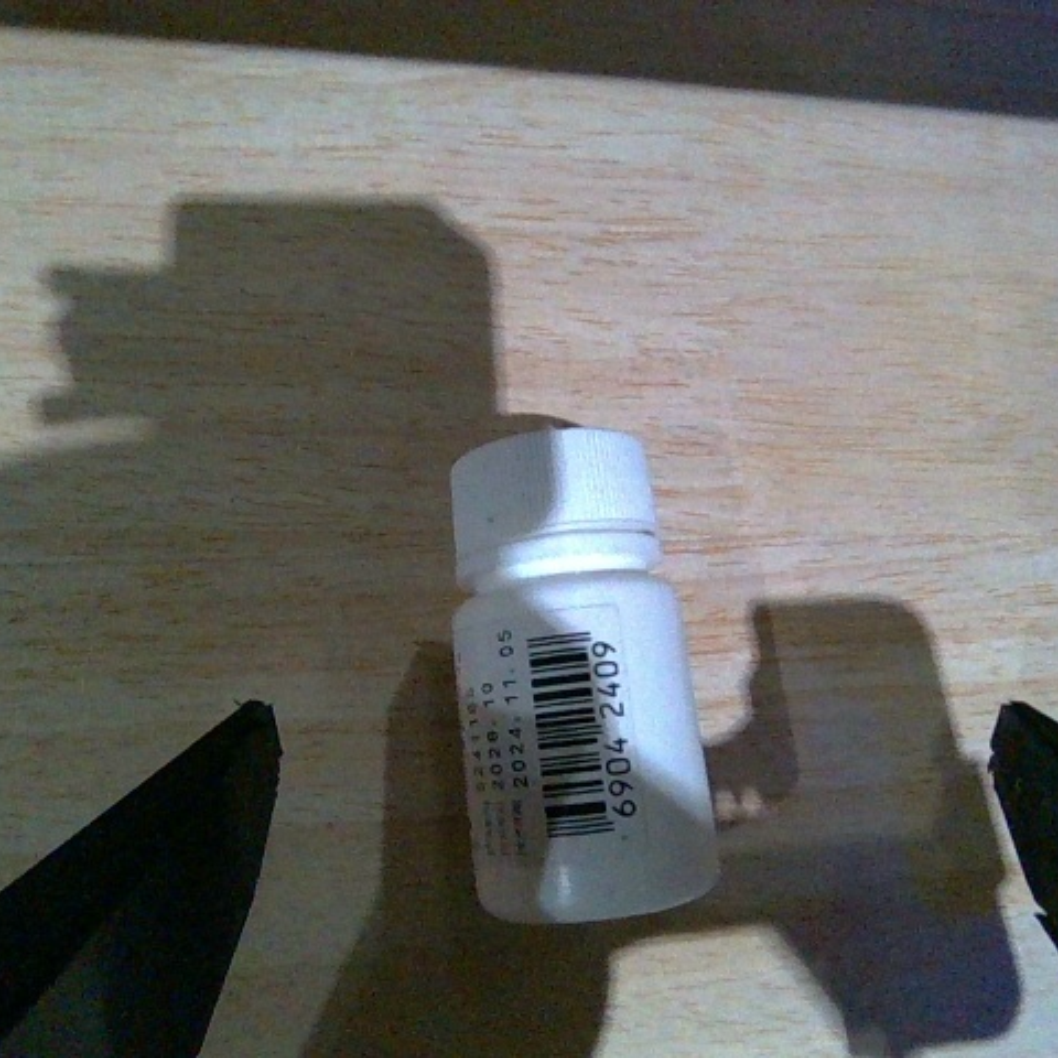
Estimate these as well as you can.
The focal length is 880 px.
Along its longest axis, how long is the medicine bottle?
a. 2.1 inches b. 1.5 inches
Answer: a
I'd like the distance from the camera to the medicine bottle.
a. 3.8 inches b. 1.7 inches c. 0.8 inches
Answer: a
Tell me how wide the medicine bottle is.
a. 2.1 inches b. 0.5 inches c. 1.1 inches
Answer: c
